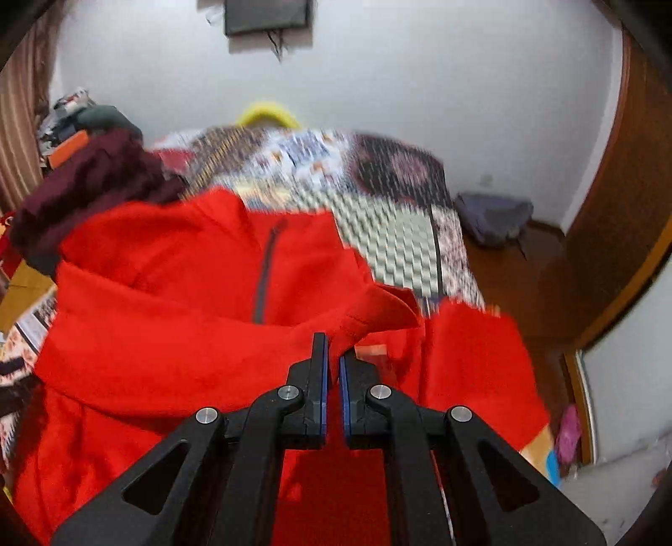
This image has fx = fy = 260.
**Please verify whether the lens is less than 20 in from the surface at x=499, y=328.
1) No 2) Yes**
2

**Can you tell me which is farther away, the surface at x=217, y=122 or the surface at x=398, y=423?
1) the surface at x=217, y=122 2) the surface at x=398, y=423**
1

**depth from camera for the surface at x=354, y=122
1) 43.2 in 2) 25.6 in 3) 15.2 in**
1

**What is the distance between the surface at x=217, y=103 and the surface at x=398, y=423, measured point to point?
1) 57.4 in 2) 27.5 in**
1

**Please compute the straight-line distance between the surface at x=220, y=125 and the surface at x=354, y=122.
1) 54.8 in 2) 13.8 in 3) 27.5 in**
3

